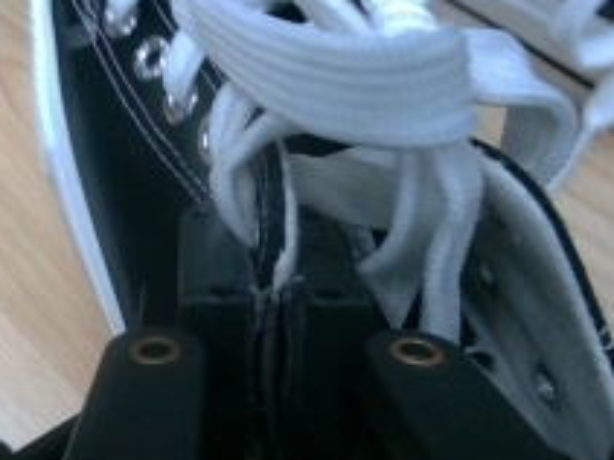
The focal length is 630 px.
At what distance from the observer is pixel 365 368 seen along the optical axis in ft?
0.244

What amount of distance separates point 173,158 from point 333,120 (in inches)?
1.44

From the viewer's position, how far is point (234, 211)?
0.317 feet

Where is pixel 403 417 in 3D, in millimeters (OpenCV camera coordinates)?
(9, 18, 65)

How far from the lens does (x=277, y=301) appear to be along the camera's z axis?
8.7 centimetres

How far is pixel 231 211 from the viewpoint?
9.7 cm

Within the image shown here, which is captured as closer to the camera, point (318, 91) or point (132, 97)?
point (318, 91)

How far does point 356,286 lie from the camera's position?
0.083 m

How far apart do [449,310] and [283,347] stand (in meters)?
0.027

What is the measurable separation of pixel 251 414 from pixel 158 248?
3.8 centimetres

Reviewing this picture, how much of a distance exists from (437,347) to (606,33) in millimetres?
119

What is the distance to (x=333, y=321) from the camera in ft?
0.261

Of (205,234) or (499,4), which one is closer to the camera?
(205,234)

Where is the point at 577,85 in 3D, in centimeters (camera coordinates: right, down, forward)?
(6.9, -3.8, 18.0)

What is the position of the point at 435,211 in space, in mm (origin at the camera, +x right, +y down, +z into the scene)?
(17, -3, 93)

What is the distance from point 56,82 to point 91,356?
0.227ft

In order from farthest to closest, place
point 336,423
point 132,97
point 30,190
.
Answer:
point 30,190, point 132,97, point 336,423

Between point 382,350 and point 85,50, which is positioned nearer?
point 382,350

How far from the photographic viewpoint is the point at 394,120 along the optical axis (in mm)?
83

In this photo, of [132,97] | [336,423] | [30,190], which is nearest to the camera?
[336,423]

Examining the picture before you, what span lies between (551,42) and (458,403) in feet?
0.447

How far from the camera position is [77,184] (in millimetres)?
120

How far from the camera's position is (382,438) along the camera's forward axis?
0.069 m
